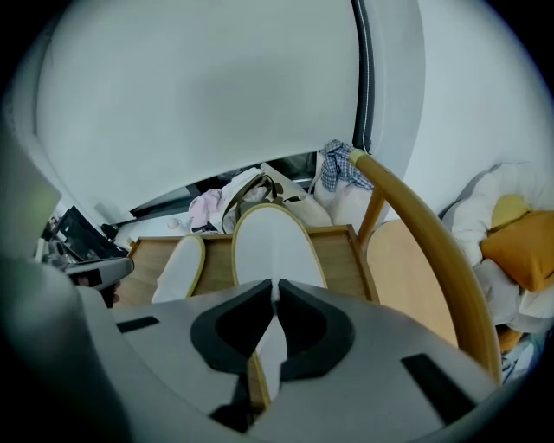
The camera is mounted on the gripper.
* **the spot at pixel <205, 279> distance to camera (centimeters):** 22
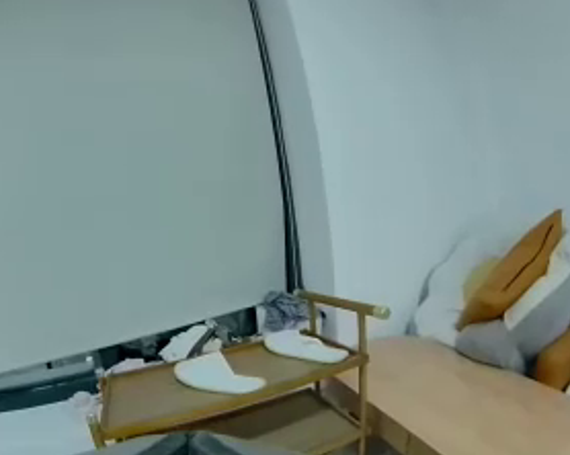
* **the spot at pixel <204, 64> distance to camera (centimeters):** 125
